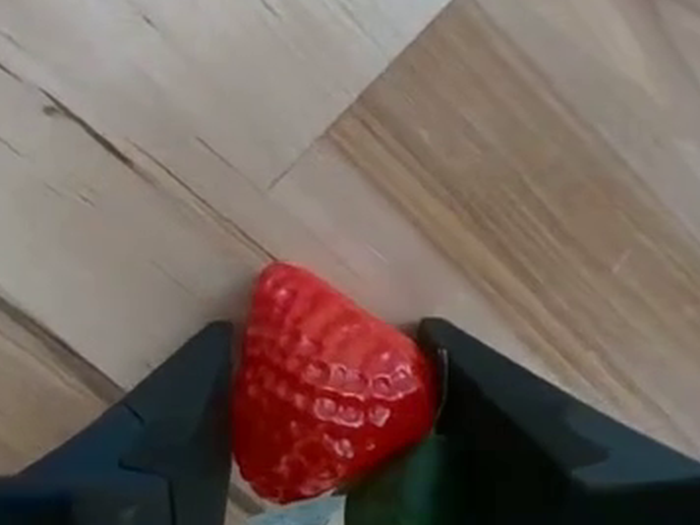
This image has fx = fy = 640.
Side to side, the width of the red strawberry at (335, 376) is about three centimetres.
